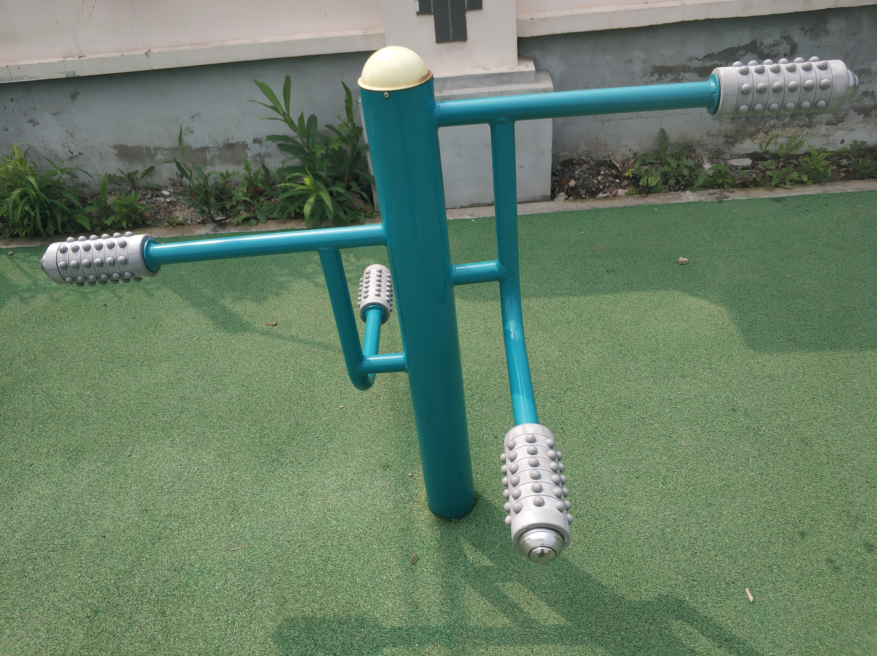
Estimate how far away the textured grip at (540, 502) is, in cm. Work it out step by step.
Edges: (530, 423), (542, 563)
True size ≈ 20.7 cm
Size in pixels = √((542 - 530)² + (563 - 423)²) = 141 px
Focal length ≈ 680 px
Distance = focal length × true size / size in pixels = 680 × 20.7 / 141 = 99.8 cm
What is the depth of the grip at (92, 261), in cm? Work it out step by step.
Edges: (41, 265), (143, 254)
True size ≈ 19.2 cm
Size in pixels = √((143 - 41)² + (265 - 254)²) = 103 px
Distance = focal length × true size / size in pixels = 680 × 19.2 / 103 = 126.8 cm
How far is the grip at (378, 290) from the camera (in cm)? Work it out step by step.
Edges: (381, 264), (381, 324)
True size ≈ 16.3 cm
Size in pixels = 324 - 264 = 60 px
Distance = focal length × true size / size in pixels = 680 × 16.3 / 60 = 184.7 cm
